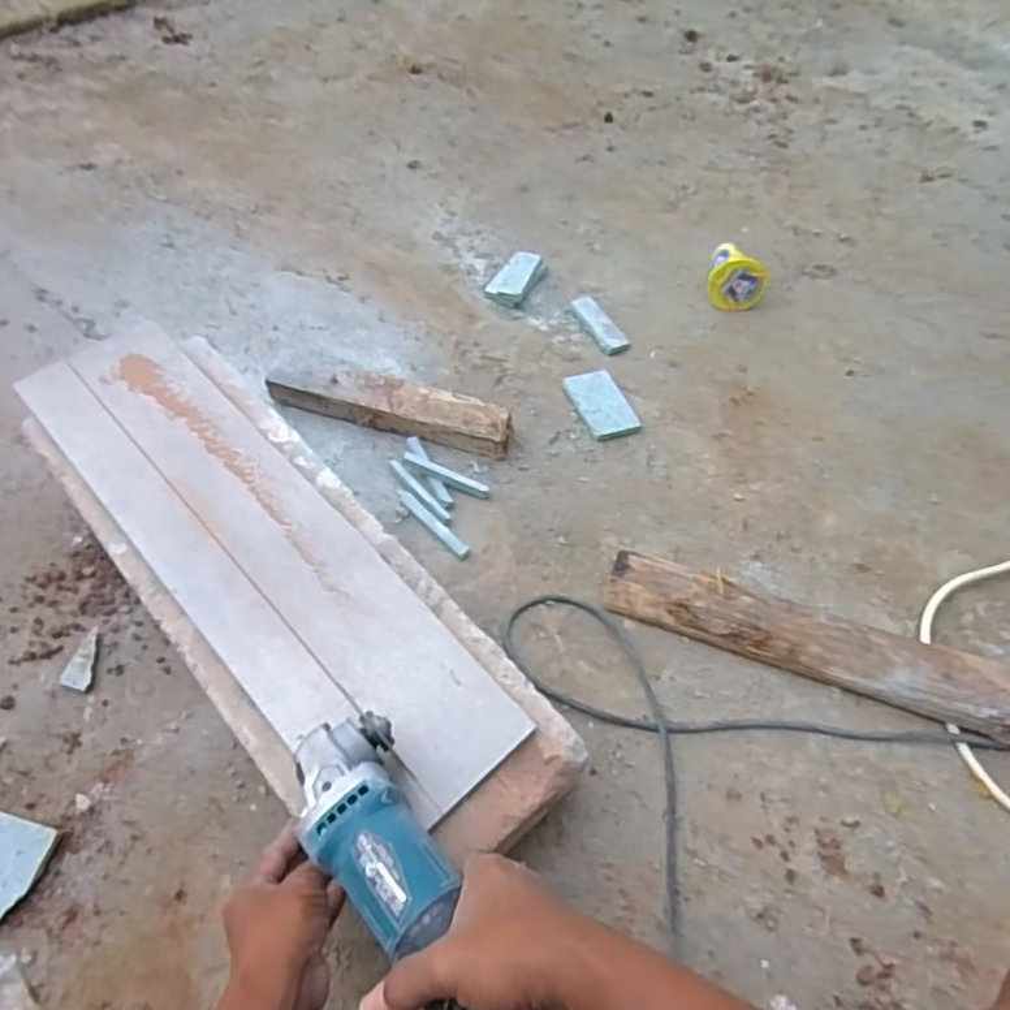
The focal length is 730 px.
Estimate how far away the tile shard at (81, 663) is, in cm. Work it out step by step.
Edges: (98, 627), (67, 689)
Physical span ≈ 6.5 cm
Span in pixels = sqrt((98 - 67)^2 + (689 - 627)^2) = 69 px
Depth = focal length * physical span / span in pixels = 730 * 6.5 / 69 = 68.8 cm
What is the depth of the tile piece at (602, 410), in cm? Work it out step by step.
Edges: (580, 374), (621, 437)
Physical span ≈ 9.1 cm
Span in pixels = sqrt((621 - 580)^2 + (437 - 374)^2) = 75 px
Depth = focal length * physical span / span in pixels = 730 * 9.1 / 75 = 88.6 cm
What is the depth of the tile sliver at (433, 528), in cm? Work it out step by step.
Edges: (397, 490), (466, 557)
Physical span ≈ 10.2 cm
Span in pixels = sqrt((466 - 397)^2 + (557 - 490)^2) = 96 px
Depth = focal length * physical span / span in pixels = 730 * 10.2 / 96 = 77.6 cm
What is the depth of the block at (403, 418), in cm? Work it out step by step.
Edges: (268, 374), (511, 435)
Physical span ≈ 29.2 cm
Span in pixels = sqrt((511 - 268)^2 + (435 - 374)^2) = 251 px
Depth = focal length * physical span / span in pixels = 730 * 29.2 / 251 = 84.9 cm
